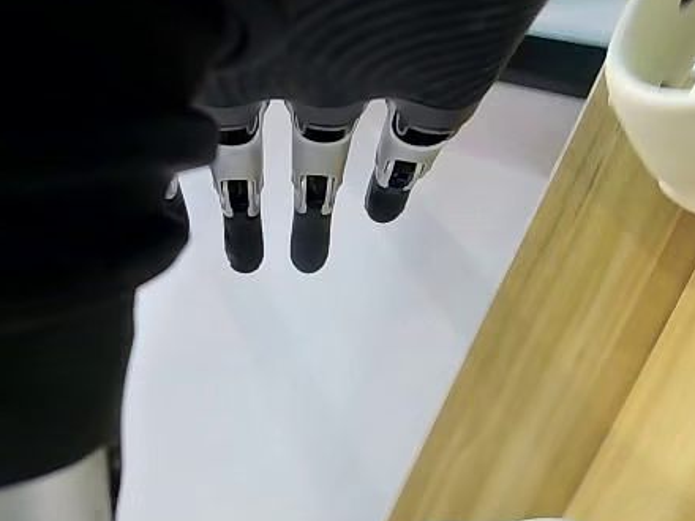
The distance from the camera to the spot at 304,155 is 0.127 metres.
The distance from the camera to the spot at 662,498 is 0.106 metres.
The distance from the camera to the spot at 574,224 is 0.256 metres.
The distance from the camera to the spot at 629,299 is 0.225 metres.
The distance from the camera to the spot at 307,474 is 0.351 metres.
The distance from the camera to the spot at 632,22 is 0.159 metres.
